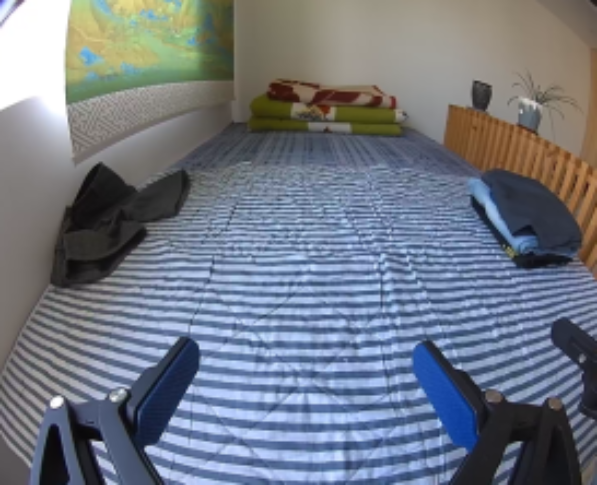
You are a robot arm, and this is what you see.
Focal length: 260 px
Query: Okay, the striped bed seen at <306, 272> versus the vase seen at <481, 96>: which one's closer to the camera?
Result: The striped bed
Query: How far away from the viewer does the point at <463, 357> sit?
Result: Roughly 27.9 cm
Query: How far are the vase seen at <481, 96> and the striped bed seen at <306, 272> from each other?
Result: Roughly 151.2 cm
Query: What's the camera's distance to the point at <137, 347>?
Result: Roughly 30.6 cm
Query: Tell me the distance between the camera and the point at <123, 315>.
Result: Roughly 35.4 cm
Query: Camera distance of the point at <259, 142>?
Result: Roughly 126.3 cm
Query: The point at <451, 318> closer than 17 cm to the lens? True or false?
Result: False
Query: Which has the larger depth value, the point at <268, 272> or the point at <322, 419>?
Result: The point at <268, 272>
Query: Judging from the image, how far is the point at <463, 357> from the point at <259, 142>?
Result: Roughly 127.0 cm
